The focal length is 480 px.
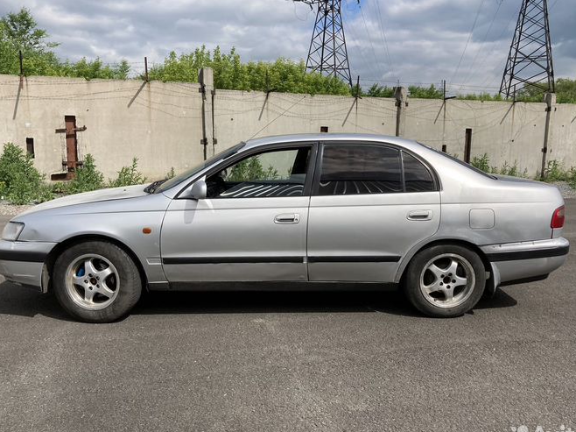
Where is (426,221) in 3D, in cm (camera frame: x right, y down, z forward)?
(117, 4, 407)

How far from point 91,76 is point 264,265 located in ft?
43.8

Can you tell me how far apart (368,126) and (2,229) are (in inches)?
465

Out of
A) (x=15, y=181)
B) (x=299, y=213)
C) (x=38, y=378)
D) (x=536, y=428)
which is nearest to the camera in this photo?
(x=536, y=428)

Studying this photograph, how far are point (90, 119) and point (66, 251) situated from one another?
34.3 feet

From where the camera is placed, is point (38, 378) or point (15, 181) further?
point (15, 181)

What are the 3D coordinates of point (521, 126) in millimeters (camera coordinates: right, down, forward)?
(9424, -3605, 19584)

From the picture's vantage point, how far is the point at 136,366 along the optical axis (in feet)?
10.9

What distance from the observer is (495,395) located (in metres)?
2.97

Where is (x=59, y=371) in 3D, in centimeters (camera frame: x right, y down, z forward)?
(-155, 105, 325)

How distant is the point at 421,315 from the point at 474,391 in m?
1.29

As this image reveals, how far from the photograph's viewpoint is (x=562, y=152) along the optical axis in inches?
808

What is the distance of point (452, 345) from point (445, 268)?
0.76 meters

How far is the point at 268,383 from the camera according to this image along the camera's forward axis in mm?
3104

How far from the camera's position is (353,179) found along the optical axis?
418cm

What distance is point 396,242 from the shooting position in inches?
161

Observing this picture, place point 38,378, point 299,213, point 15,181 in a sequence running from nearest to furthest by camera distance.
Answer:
point 38,378
point 299,213
point 15,181

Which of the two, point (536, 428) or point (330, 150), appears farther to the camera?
point (330, 150)

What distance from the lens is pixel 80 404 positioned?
9.37 feet

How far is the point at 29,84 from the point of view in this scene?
12.7 m

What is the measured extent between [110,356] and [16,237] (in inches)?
56.3

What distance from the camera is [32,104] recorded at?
502 inches

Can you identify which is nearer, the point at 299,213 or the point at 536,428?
the point at 536,428
